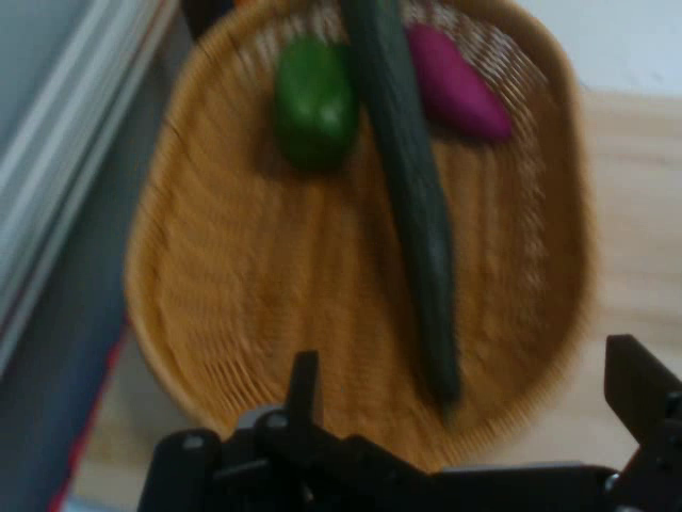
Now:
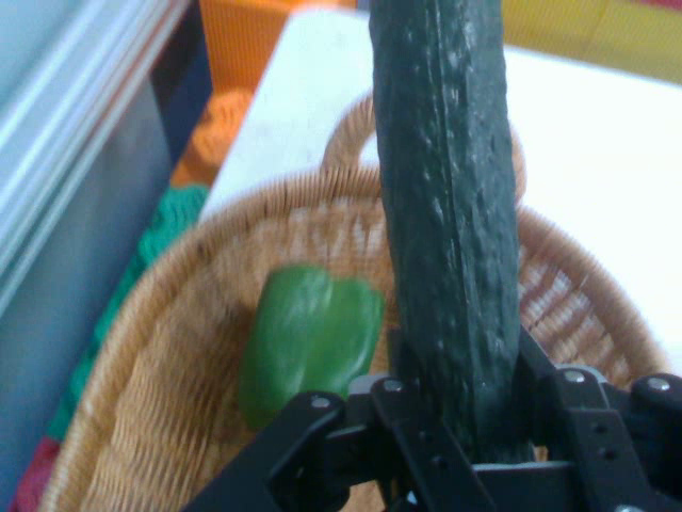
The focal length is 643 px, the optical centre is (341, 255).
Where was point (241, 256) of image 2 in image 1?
[262, 47]
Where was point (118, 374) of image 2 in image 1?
[188, 114]
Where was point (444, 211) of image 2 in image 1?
out of view
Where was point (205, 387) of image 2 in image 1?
[249, 137]
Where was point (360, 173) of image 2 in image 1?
out of view
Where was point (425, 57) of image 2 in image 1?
out of view
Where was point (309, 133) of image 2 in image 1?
out of view
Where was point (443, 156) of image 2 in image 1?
out of view
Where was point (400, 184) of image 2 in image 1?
out of view
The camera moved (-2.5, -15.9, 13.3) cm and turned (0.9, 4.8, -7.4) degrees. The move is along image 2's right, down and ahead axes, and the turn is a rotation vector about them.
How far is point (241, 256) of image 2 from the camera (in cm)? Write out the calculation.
Same point in image 1: (262, 47)
Lens distortion: small
With the camera's turn undone = (262, 47) rotated by (-0.9, -4.8, 7.4) degrees = (235, 44)
Shift in y = 44 - 256 = -212 px
Pixels from centre = 44 - 255 = -211 px
Depth = (focal length · move down - pixels from centre · move ahead) / shift = (643 · (-15.9) - (-211) · 13.3) / (-212) = (-10223.7 - (-2806.3)) / (-212) = -7417.4 / (-212) = 35.0 cm
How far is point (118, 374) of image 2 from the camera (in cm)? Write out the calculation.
Same point in image 1: (188, 114)
Lens distortion: small
With the camera's turn undone = (188, 114) rotated by (-0.9, -4.8, 7.4) degrees = (150, 99)
Shift in y = 99 - 374 = -275 px
Pixels from centre = 99 - 255 = -156 px
Depth = (focal length · move down - pixels from centre · move ahead) / shift = (643 · (-15.9) - (-156) · 13.3) / (-275) = (-10223.7 - (-2074.8)) / (-275) = -8148.9 / (-275) = 29.6 cm
